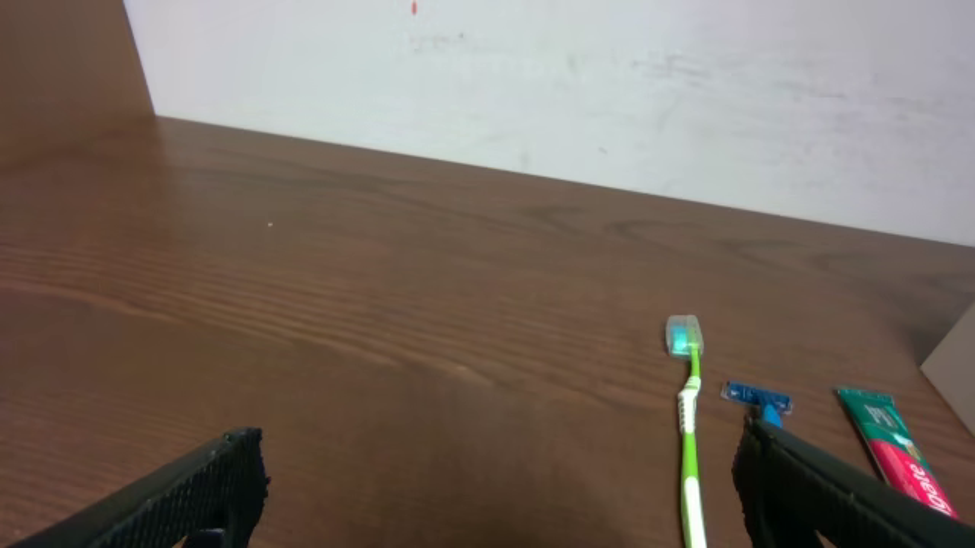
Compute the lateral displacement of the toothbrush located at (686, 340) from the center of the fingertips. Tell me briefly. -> From here, 141 millimeters right.
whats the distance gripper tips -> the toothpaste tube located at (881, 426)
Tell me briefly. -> Close to 324 millimeters.
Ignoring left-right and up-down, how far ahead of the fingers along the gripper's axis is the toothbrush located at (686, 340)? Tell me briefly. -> 229 millimeters or so.
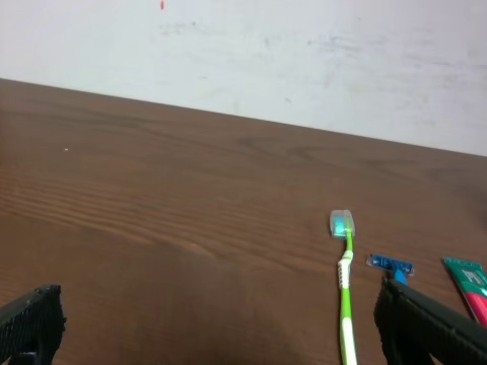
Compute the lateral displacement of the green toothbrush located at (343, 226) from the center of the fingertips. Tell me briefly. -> From here, 141 millimeters right.
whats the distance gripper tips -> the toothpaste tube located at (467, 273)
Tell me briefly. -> Close to 334 millimeters.
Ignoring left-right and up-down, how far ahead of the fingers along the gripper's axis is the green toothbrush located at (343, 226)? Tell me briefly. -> 229 millimeters or so.
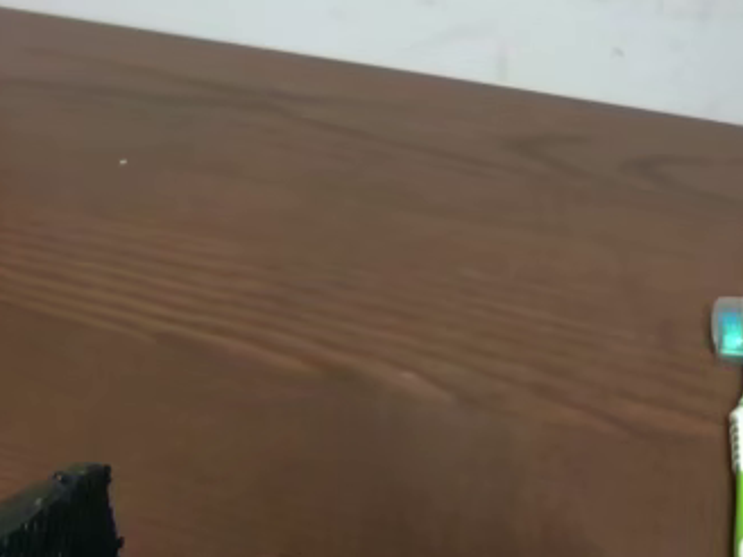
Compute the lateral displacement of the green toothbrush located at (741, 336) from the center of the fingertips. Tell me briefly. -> From here, 140 millimeters right.
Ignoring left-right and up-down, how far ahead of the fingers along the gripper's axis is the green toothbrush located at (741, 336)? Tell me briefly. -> 228 millimeters or so.
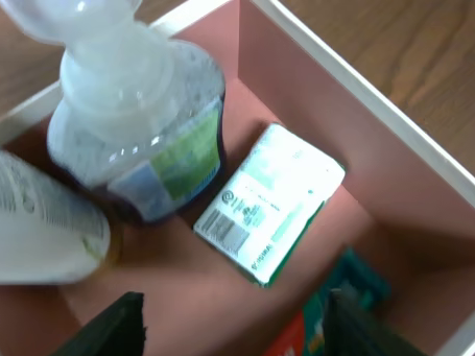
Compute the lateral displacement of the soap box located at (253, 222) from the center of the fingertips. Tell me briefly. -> From here, 16 millimeters right.
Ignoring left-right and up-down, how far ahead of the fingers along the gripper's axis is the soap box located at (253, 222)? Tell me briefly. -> 95 millimeters or so.
